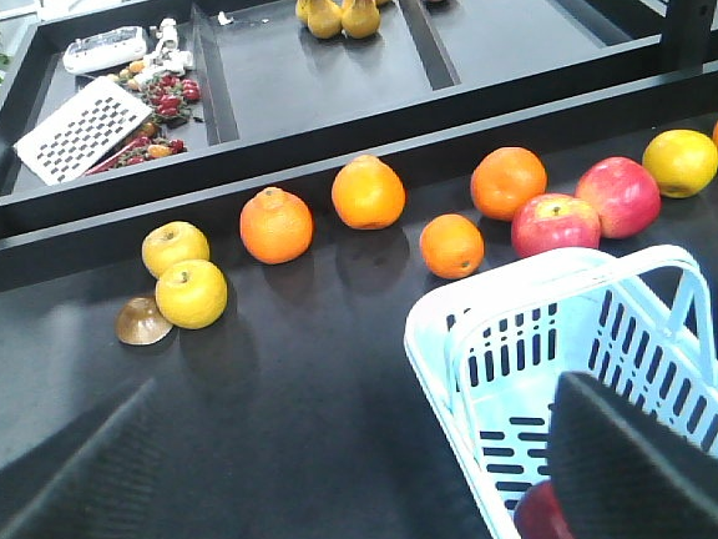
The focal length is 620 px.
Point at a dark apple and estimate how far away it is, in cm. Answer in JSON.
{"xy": [554, 220], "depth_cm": 66.1}
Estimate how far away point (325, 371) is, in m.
0.663
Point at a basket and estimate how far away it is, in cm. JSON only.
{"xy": [493, 384], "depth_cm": 60.5}
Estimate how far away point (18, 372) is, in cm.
73.1
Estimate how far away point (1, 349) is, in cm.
76.1
